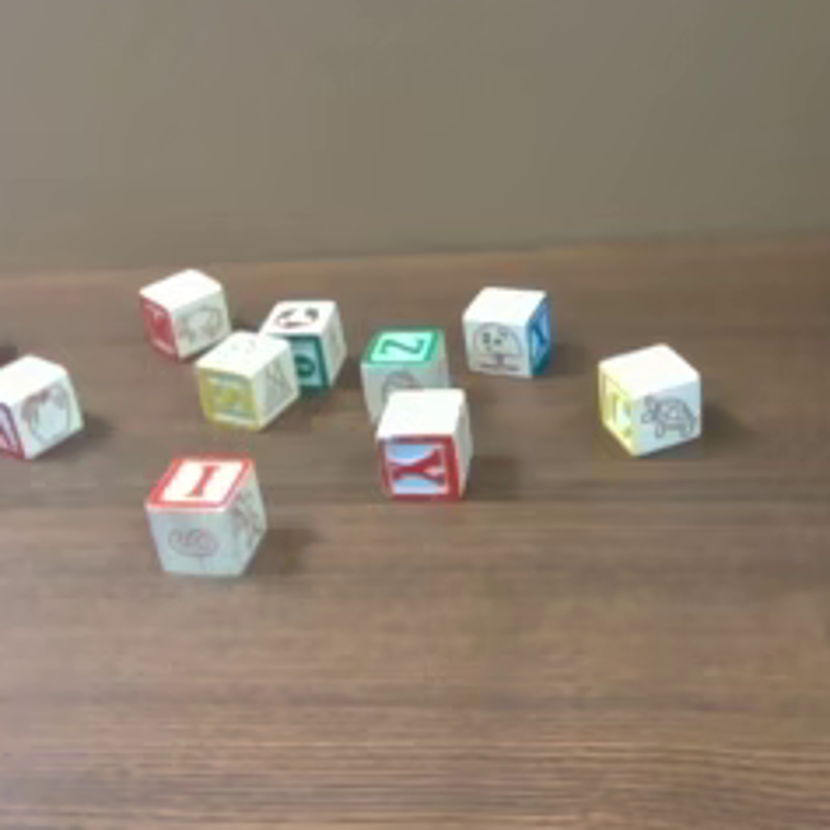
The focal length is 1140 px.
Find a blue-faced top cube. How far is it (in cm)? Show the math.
Position in the image: (509, 313)
Endpoints: (507, 288), (507, 376)
Span in pixels = 376 - 288 = 88 px
Real span ≈ 3.9 cm
Depth = focal length · real span / span in pixels = 1140 · 3.9 / 88 = 50.5 cm
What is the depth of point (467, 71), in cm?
60.4
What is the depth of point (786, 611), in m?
0.362
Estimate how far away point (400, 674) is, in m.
0.352
